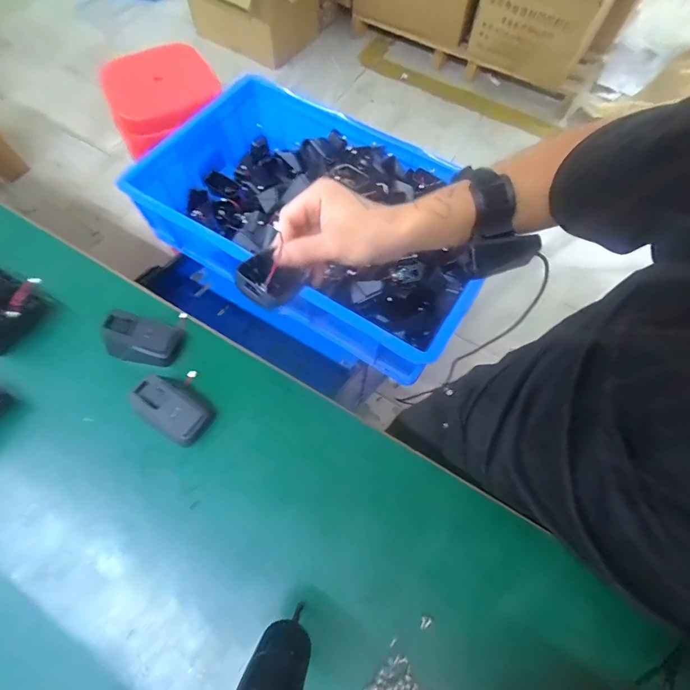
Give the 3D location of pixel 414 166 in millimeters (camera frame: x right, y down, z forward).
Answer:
(134, -343, 716)

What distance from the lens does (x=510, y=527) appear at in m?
0.317

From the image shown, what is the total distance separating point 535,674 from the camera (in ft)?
0.881

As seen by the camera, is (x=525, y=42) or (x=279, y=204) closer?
(x=279, y=204)

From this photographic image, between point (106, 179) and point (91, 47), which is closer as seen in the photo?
point (106, 179)

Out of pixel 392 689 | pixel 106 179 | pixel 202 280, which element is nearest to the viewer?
pixel 392 689

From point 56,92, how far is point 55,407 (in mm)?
1951

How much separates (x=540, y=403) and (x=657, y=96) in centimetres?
182.6

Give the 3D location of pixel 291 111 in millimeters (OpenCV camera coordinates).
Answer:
(-112, -494, 787)

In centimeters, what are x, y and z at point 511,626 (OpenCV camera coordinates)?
(12.7, 21.5, 28.4)

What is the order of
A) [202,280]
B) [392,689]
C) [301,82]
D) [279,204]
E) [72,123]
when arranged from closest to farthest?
[392,689]
[279,204]
[202,280]
[72,123]
[301,82]

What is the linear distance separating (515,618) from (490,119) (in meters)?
1.828

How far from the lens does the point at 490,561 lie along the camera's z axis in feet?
1.003

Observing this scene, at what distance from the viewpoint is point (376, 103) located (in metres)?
1.745

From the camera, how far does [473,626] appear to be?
11.19 inches

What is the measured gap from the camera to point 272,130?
2.706ft

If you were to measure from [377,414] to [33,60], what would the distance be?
2284 millimetres

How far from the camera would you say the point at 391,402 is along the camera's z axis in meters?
1.092

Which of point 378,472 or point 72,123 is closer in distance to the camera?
point 378,472

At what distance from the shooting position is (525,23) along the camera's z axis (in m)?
1.407

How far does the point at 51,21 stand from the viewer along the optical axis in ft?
5.813

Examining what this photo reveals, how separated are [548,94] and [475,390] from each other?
178.7 centimetres

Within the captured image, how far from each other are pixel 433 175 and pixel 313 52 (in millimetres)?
1481
